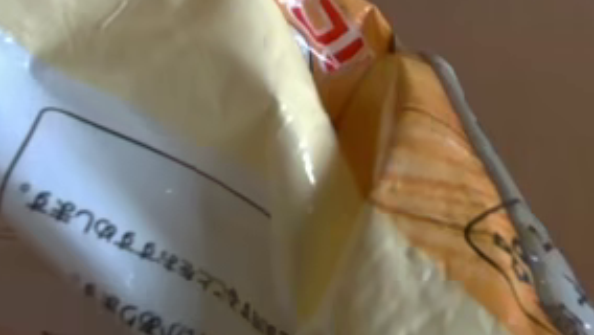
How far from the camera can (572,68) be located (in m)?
0.296

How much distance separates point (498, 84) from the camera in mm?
298

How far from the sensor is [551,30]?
0.285 m

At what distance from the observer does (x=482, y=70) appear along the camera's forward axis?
29.4cm
